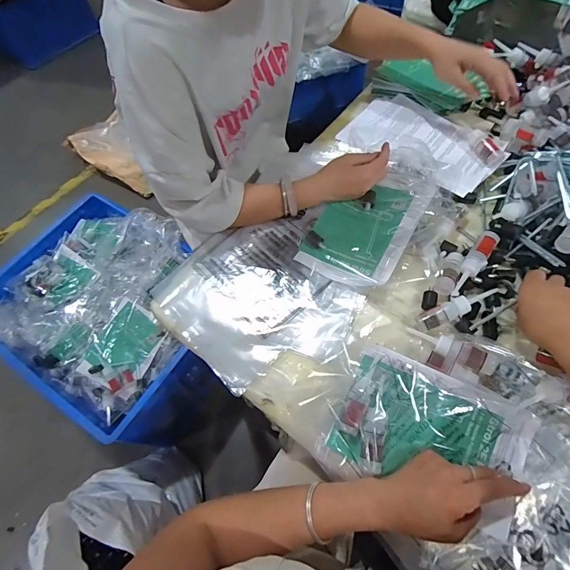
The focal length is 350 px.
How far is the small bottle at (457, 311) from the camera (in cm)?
47.6
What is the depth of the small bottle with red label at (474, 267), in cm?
49.0
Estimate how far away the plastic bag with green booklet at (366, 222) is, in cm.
55.5
